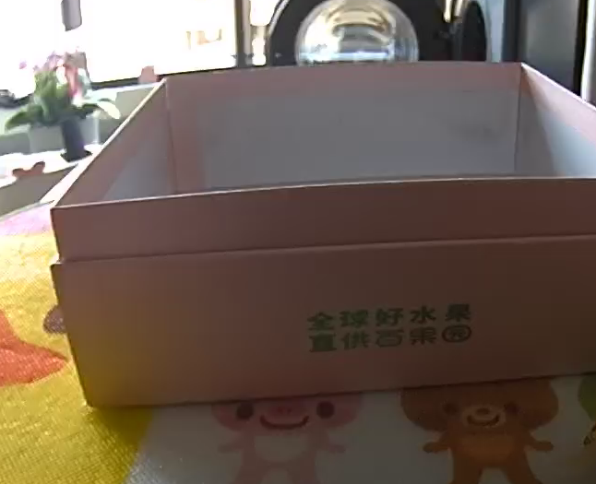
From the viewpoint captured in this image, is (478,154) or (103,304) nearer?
(103,304)

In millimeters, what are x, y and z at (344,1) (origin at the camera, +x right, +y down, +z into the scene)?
(108, -659, 1800)

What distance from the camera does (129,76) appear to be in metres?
2.747

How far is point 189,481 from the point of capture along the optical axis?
179mm

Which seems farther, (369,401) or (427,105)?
(427,105)

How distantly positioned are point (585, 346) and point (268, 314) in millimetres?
98

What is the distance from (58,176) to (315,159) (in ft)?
2.920

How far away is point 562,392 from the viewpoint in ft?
0.661

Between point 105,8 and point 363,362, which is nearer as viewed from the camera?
point 363,362

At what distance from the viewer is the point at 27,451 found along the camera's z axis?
19.4cm

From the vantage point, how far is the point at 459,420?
194 mm

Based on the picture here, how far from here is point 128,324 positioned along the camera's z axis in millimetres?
193

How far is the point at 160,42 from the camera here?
8.840ft

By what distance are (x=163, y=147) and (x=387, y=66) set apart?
0.120 metres

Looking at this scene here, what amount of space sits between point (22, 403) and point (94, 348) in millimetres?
43

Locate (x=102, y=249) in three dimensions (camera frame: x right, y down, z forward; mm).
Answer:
(-54, 1, 185)

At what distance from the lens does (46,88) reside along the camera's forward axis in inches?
91.42

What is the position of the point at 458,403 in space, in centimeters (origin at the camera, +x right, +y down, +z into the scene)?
(4.8, 4.9, 20.2)

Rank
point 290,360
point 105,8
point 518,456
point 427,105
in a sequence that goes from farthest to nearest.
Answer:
point 105,8
point 427,105
point 290,360
point 518,456

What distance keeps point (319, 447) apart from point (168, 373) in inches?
1.98

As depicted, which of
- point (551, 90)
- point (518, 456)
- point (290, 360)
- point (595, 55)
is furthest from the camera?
point (595, 55)

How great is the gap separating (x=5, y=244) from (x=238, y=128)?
0.136 metres

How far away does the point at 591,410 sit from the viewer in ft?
0.629
